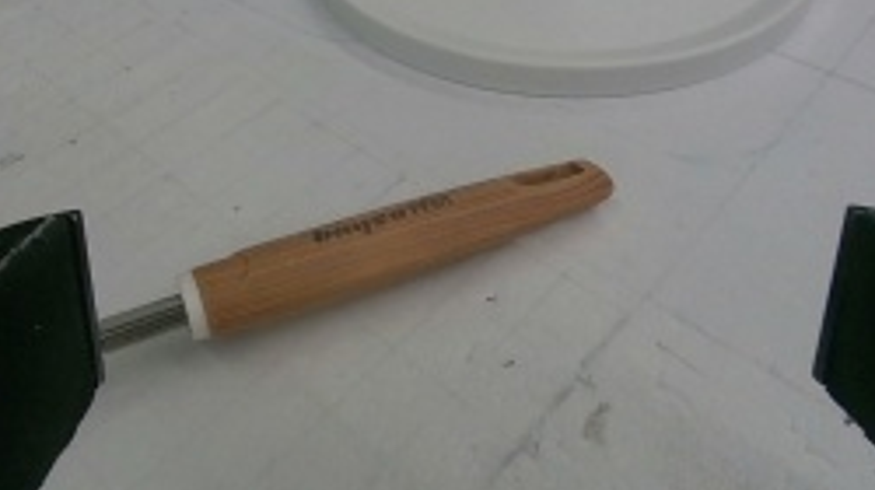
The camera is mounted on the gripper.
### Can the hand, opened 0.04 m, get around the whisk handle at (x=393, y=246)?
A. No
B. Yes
B. Yes

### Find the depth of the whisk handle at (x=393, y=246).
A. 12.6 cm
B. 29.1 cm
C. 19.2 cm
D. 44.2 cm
C. 19.2 cm

